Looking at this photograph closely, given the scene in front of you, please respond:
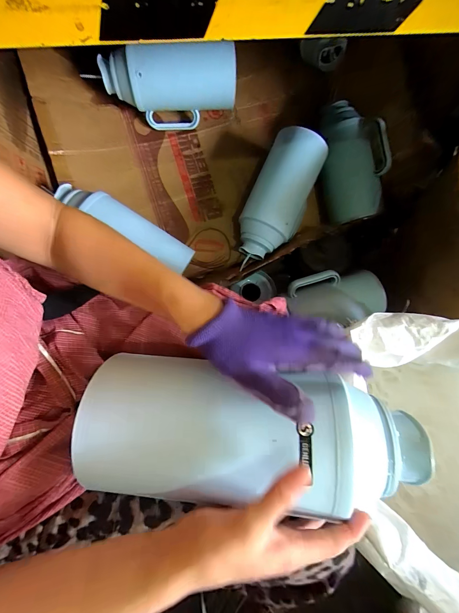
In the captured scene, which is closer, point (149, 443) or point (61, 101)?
point (149, 443)

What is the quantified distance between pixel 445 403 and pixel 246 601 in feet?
1.542

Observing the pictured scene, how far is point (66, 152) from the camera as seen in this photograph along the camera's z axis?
709 millimetres

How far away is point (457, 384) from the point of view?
0.509 metres

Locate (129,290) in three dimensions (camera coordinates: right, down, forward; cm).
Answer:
(-10.8, -1.7, 29.0)

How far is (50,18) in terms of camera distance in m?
0.263

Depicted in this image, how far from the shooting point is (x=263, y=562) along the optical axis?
21.2 centimetres

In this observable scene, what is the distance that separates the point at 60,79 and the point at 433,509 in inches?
48.31

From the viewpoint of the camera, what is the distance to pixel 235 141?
31.51 inches

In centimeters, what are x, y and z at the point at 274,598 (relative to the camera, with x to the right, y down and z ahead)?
(5.4, 35.0, 32.2)

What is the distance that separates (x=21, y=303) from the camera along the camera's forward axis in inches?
9.67

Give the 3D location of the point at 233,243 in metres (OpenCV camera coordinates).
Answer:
(0.014, -0.192, 0.826)

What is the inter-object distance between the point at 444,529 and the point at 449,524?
12 millimetres

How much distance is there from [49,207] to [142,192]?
1.822ft

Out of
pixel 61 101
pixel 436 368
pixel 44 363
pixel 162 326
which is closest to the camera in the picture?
pixel 44 363

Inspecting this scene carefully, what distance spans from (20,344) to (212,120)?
2.757 ft

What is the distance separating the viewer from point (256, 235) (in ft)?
2.363

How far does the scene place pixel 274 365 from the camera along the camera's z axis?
0.796 feet

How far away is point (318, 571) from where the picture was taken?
0.943 feet

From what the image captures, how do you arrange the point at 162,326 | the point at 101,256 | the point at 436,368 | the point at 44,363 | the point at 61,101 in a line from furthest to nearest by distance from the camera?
the point at 61,101
the point at 436,368
the point at 162,326
the point at 44,363
the point at 101,256

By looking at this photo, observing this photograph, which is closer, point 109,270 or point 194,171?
point 109,270

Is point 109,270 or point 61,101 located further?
point 61,101

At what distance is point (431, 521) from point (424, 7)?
0.681m
